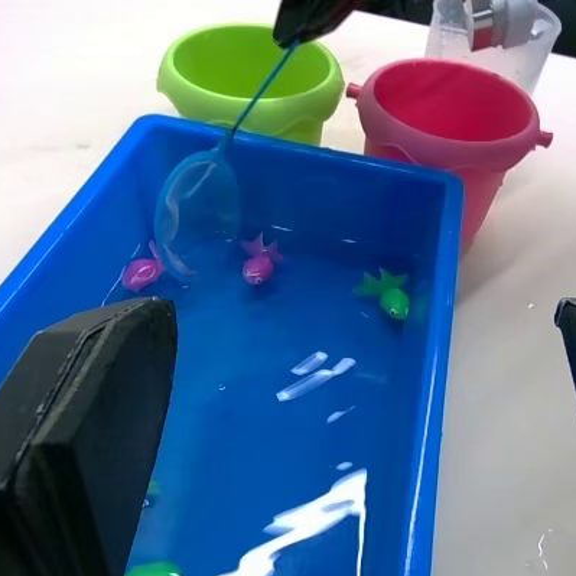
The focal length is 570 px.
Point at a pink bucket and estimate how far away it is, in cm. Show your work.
Position in the image: (439, 114)
Edge pixels: (384, 67), (503, 177)
Size in pixels = sqrt((503 - 384)^2 + (177 - 67)^2) = 162 px
Real size: about 10.1 cm
Depth = focal length * real size / size in pixels = 570 * 10.1 / 162 = 35.5 cm
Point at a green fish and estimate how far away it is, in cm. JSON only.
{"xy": [389, 288], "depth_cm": 32.8}
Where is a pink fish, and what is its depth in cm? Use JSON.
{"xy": [260, 266], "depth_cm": 32.6}
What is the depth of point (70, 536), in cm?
6.4
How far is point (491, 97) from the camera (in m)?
0.355
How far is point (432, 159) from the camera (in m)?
0.311
